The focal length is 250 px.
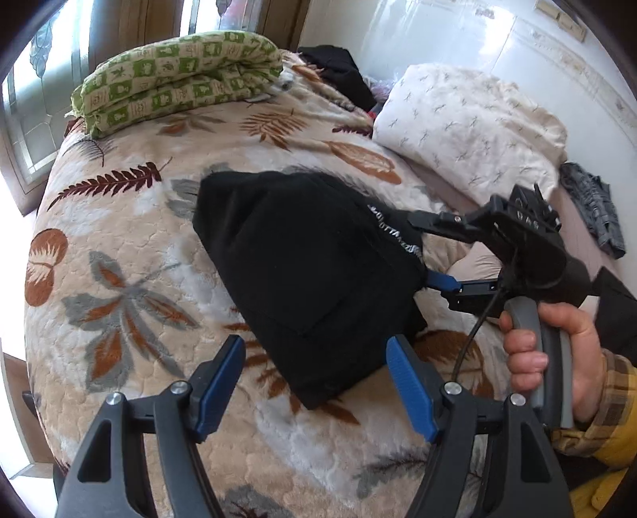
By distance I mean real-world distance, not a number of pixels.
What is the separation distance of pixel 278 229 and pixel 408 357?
132 millimetres

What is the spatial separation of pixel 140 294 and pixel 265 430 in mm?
168

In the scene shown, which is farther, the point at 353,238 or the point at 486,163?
the point at 486,163

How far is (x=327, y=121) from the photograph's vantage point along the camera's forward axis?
470 mm

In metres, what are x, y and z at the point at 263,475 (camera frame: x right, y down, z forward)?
(-0.040, 0.159, 0.142)

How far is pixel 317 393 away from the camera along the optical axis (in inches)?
7.24

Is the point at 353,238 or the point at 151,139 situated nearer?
the point at 353,238

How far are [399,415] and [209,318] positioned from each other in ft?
0.658

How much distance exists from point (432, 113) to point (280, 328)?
1.493 feet

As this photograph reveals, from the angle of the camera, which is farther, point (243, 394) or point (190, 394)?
point (243, 394)

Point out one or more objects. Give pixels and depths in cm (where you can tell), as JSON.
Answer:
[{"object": "black pants", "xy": [307, 271], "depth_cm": 18.0}, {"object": "white folded duvet", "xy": [474, 124], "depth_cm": 29.9}, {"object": "green checked quilt", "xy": [175, 76]}, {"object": "leaf-patterned blanket", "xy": [131, 255], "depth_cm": 20.8}]

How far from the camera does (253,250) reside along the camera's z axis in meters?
0.188

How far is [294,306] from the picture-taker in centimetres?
18.0

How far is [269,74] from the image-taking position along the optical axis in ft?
1.411

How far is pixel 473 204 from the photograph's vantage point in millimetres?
387

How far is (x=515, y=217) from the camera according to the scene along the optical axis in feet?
0.406

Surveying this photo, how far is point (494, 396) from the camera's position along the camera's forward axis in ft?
0.757

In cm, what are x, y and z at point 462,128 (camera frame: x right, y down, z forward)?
(25.8, -25.5, 31.8)
